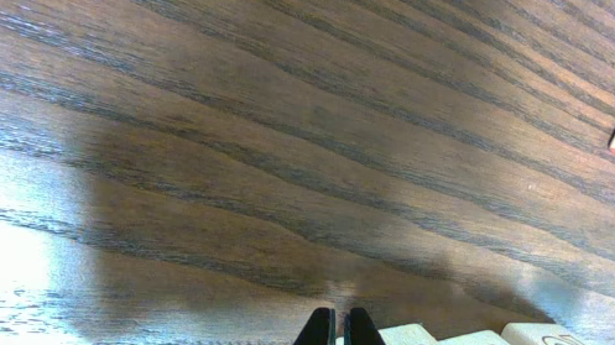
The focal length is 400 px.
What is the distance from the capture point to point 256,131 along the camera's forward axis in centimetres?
9.0

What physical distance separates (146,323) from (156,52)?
0.192 ft

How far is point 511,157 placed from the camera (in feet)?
0.382

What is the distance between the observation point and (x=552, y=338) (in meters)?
0.126

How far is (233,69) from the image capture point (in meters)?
0.086

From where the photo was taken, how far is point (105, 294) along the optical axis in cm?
8.7

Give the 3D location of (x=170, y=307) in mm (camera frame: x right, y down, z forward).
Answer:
(-31, 31, 92)

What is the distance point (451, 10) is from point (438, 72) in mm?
15

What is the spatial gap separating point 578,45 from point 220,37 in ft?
0.344

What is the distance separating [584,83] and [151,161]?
126 millimetres

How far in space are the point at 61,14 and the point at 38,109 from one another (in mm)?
17

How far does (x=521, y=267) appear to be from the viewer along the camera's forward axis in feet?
0.422

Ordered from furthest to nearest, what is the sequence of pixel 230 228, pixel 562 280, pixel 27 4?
pixel 562 280
pixel 230 228
pixel 27 4

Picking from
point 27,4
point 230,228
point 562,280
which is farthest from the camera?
point 562,280

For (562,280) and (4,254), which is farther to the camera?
(562,280)

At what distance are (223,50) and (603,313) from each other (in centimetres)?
17.4

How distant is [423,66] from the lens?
10.0 centimetres

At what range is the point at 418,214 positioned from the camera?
0.360 ft

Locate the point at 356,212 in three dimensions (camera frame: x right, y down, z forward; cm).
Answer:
(1.3, 1.0, 10.3)

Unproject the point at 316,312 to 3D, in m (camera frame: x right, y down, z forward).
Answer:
(0.002, 0.031, 0.088)

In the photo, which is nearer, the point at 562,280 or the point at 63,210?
the point at 63,210

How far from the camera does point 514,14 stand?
0.106 metres

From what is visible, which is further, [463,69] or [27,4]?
[463,69]
